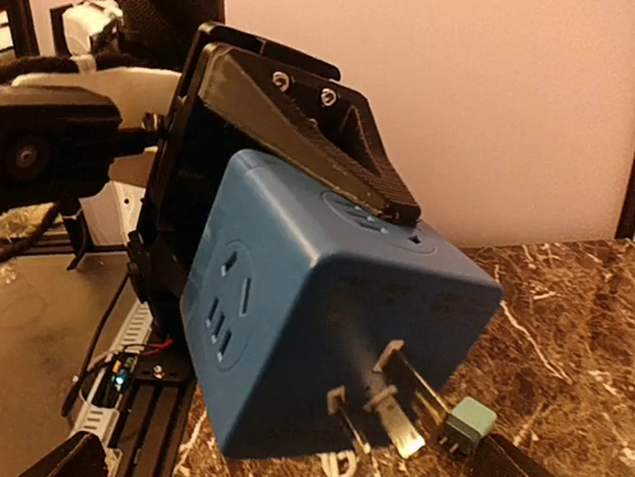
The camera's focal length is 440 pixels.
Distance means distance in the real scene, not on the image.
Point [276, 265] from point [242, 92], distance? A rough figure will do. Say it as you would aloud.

seven centimetres

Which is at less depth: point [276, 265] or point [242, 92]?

point [276, 265]

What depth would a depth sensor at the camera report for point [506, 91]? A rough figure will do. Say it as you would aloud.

fifty-nine centimetres

